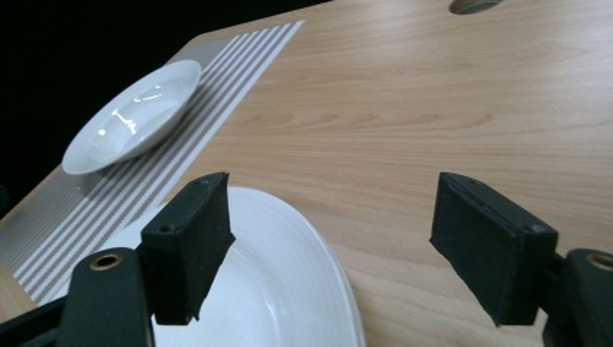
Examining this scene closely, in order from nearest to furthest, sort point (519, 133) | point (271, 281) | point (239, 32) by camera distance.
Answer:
point (271, 281)
point (519, 133)
point (239, 32)

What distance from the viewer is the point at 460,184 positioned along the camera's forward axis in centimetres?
8.7

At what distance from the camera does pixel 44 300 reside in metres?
0.282

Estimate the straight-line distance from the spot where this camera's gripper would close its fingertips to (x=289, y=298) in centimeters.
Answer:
4.9

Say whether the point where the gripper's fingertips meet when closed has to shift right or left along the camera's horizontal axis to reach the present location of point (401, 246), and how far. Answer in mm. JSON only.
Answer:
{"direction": "right", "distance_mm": 44}

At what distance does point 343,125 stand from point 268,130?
0.080m

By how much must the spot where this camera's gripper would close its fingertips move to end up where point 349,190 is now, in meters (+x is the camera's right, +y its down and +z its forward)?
(0.021, 0.005, 0.103)

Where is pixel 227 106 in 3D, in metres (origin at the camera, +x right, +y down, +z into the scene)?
(-0.094, -0.080, 0.378)

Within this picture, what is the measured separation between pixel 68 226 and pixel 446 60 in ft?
1.398

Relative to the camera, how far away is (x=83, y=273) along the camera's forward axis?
2.40 inches

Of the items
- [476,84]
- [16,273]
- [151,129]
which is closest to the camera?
[476,84]

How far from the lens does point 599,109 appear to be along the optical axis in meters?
0.176

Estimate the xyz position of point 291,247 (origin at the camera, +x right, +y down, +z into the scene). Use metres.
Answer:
(-0.006, 0.033, 0.139)

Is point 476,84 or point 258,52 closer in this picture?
point 476,84

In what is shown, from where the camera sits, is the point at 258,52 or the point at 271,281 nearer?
the point at 271,281

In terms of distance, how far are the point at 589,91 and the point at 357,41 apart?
219 millimetres

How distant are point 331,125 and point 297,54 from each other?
0.167 m

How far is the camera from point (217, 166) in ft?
0.993

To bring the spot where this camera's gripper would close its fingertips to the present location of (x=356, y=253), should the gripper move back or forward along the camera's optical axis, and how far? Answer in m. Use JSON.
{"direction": "forward", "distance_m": 0.071}

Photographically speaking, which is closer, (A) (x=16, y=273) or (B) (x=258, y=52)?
(A) (x=16, y=273)

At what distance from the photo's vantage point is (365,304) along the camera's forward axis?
163 millimetres

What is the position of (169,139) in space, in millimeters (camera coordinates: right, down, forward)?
(-167, -41, 386)

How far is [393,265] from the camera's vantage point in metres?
0.169

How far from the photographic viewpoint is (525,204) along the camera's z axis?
0.160m

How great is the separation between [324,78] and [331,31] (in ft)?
0.349

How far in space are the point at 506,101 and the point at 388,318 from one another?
15.9cm

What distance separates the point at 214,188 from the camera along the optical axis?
8.7 centimetres
